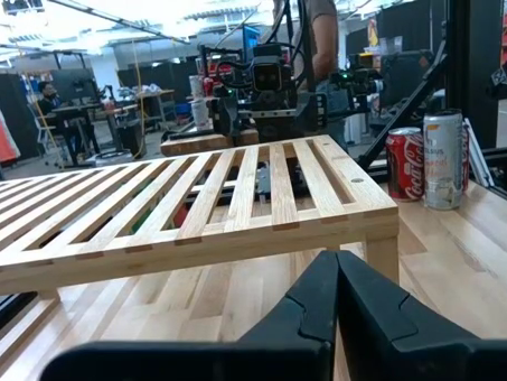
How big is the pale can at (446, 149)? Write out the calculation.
Physical size ≈ 15.9 cm
Edge pixels: (446, 110), (446, 208)
Size in pixels = 208 - 110 = 98 px
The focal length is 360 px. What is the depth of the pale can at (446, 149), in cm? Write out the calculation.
Depth = focal length · physical size / size in pixels = 360 · 15.9 / 98 = 58.4 cm
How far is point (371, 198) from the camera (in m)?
0.220
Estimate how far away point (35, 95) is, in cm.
474.8
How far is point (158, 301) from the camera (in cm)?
45.6
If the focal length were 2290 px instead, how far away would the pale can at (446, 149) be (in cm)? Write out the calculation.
Depth = focal length · physical size / size in pixels = 2290 · 15.9 / 98 = 371.5 cm
